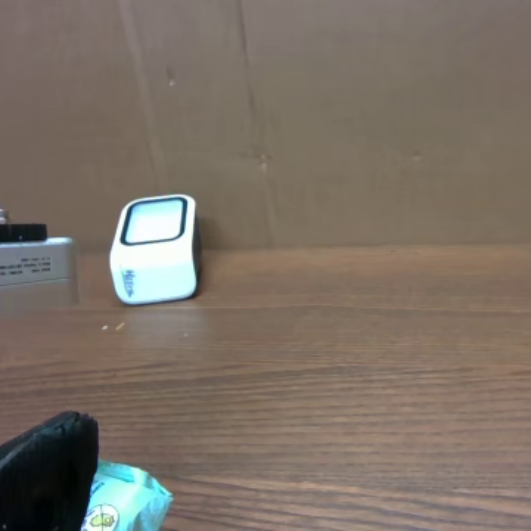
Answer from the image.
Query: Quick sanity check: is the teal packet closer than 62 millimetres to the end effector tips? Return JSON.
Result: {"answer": false}
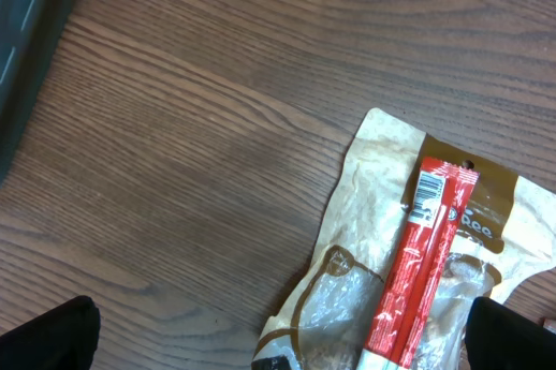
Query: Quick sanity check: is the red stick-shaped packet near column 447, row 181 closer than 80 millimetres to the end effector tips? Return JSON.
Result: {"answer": false}
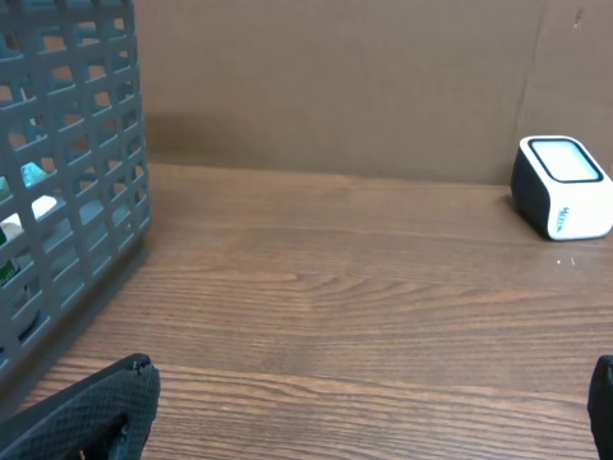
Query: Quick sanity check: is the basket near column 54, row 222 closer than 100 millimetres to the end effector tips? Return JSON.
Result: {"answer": false}
